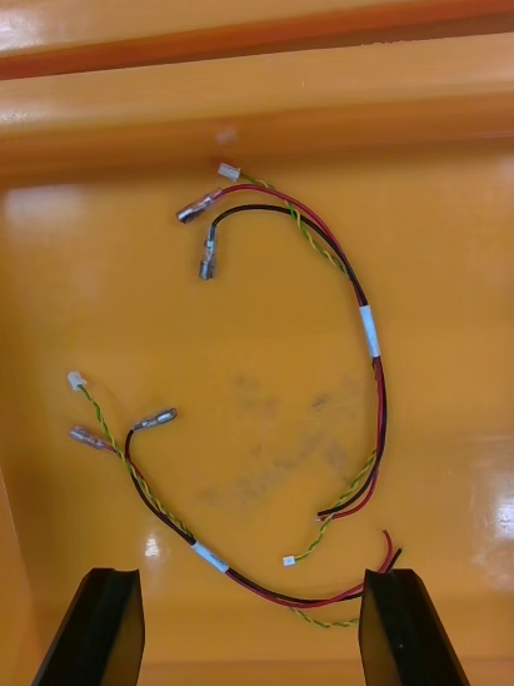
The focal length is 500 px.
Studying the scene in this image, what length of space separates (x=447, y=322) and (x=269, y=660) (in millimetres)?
206

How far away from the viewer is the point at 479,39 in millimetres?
131

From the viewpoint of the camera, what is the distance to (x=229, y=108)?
0.454 ft

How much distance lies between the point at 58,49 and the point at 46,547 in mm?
230

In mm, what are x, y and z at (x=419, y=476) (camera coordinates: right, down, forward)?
(78, 64, 237)

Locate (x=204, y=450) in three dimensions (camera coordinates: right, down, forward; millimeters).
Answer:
(-25, 51, 236)

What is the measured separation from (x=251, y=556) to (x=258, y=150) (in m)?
0.193

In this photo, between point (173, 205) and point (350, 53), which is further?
point (173, 205)

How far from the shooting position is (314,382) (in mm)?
226

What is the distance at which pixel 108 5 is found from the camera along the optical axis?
0.436ft

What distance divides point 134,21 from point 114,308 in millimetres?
116

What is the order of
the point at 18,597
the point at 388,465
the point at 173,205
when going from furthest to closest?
the point at 18,597
the point at 388,465
the point at 173,205

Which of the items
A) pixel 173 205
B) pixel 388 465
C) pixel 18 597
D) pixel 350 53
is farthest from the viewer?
pixel 18 597

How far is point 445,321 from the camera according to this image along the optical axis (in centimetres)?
21.7

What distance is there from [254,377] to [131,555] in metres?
0.117

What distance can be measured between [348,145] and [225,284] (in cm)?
7.5

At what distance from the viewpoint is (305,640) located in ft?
0.870

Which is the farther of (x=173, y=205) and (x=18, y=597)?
(x=18, y=597)

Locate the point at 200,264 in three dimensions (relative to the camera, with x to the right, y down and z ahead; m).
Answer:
(-0.024, -0.034, 0.213)

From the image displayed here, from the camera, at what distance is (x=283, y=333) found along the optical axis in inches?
8.66

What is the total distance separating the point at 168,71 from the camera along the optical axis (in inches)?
5.37

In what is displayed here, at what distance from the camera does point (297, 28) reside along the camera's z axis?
0.137 m

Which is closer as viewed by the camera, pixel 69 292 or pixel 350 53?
pixel 350 53
